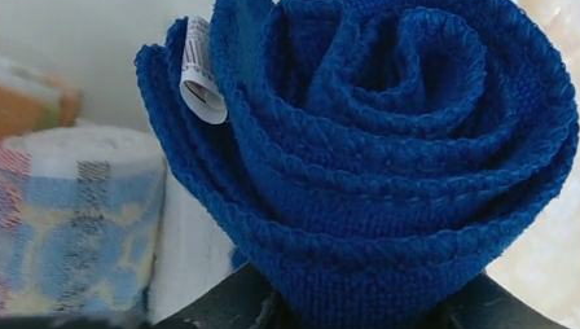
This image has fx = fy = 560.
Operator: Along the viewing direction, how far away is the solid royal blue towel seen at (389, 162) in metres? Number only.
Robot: 0.08
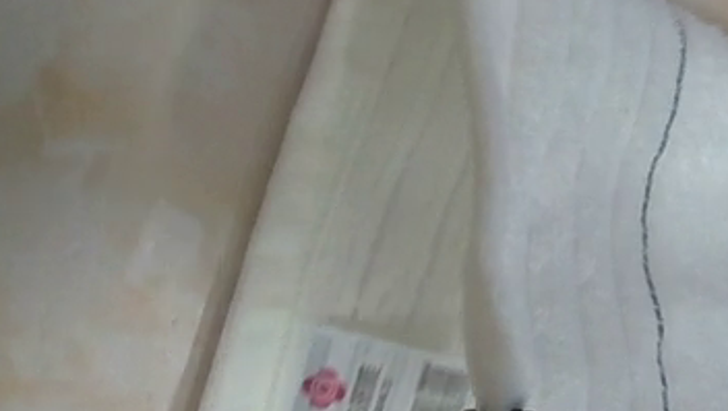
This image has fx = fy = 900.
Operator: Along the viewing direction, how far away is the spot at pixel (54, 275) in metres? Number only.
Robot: 0.18
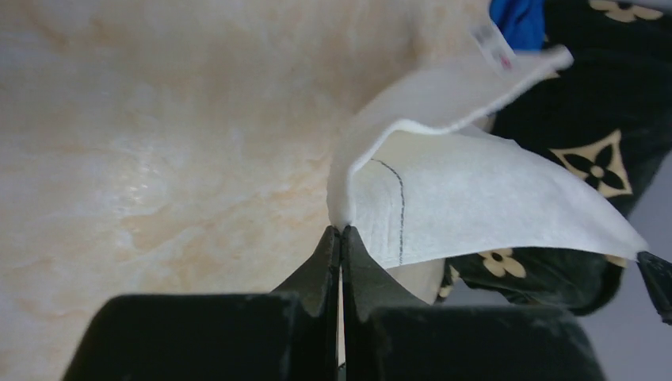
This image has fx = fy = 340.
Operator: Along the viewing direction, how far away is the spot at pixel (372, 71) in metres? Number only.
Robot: 0.33
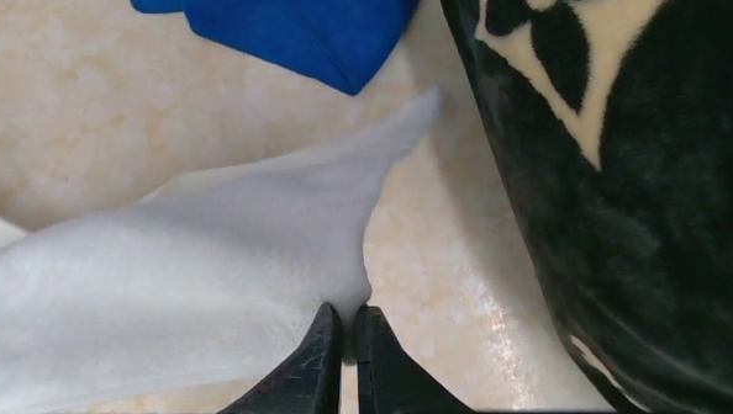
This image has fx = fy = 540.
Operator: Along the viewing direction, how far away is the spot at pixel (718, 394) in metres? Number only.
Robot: 0.22
